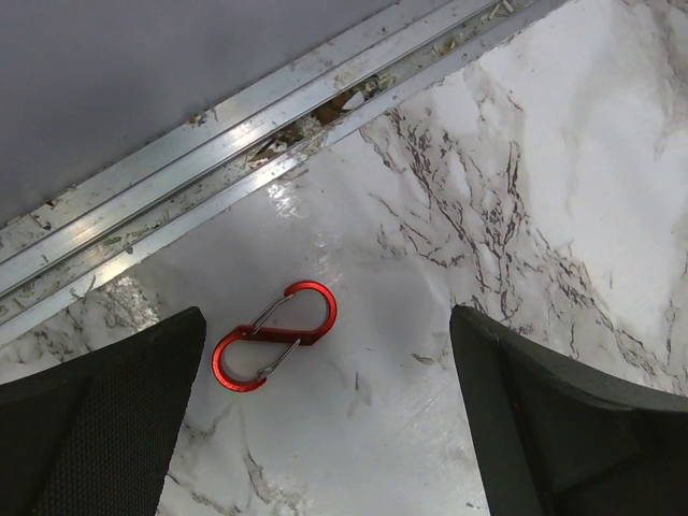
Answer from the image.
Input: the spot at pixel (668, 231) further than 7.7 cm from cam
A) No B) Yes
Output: B
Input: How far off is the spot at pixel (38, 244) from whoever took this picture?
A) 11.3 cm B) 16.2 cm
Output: B
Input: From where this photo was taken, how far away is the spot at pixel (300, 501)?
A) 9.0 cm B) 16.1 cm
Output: B
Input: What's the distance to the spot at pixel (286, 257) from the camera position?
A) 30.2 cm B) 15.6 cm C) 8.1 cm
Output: B
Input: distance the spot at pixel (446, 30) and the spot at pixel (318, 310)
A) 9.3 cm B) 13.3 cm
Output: B
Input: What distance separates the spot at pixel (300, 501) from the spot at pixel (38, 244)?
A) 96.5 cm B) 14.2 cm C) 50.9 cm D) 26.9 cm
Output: B
